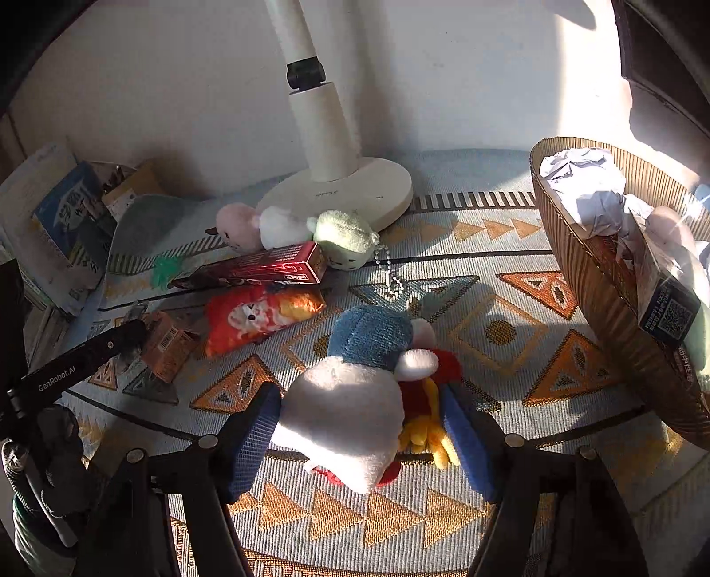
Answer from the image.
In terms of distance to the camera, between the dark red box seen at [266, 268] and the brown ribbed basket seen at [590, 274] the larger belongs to the dark red box.
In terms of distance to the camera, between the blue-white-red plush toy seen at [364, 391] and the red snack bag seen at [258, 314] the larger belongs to the red snack bag.
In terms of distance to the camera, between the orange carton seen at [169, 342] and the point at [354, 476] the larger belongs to the orange carton seen at [169, 342].
